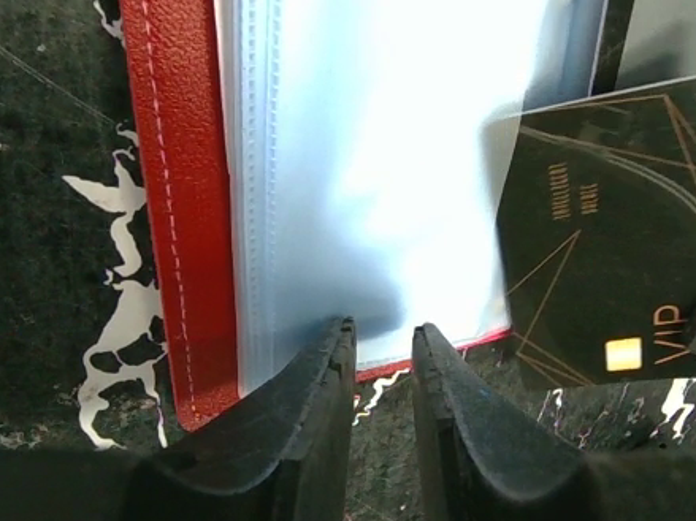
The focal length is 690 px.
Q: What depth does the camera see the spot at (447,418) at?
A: roughly 9.0 cm
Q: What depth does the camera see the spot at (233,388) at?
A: roughly 14.4 cm
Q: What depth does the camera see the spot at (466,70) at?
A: roughly 12.3 cm
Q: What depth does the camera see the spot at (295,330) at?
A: roughly 14.0 cm
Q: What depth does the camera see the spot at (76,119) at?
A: roughly 11.0 cm
